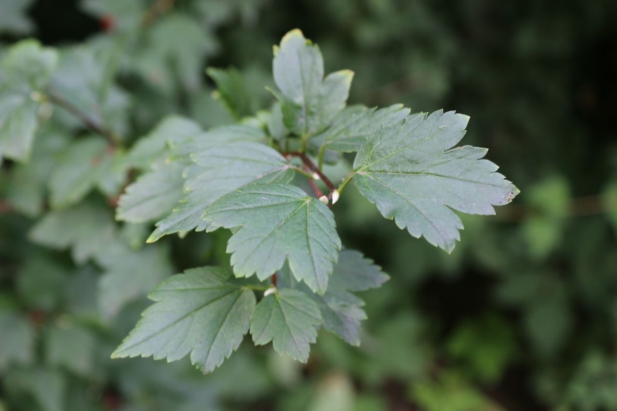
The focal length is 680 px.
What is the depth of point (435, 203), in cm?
15.6
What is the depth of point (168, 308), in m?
0.162
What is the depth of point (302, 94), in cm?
18.8
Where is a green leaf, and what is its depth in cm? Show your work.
Pixel: (429, 177)
Endpoints: (358, 152), (506, 203)
Size in pixels = sqrt((506 - 358)^2 + (203 - 152)^2) = 157 px
Actual size: about 3.6 cm
Depth = focal length * actual size / size in pixels = 680 * 3.6 / 157 = 15.6 cm
